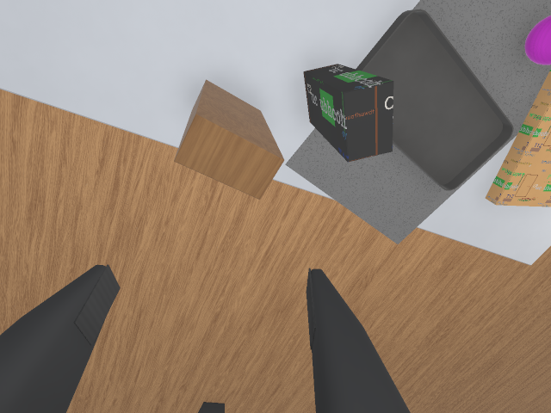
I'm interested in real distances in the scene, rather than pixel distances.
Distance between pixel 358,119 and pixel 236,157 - 0.112 metres
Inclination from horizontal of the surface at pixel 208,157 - 0 degrees
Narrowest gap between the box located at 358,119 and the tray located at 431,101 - 0.004 metres
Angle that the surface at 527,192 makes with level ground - 0 degrees
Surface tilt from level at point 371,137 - 0 degrees
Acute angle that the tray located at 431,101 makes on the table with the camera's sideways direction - 39 degrees
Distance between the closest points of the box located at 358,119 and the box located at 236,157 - 0.061 metres
